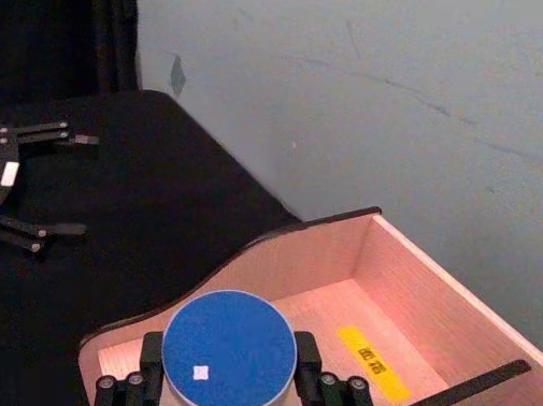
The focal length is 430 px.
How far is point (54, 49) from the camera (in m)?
0.805
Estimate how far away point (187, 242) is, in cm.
44.2
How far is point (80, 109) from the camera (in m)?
0.709
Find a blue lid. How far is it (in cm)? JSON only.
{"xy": [229, 343], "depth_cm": 14.8}
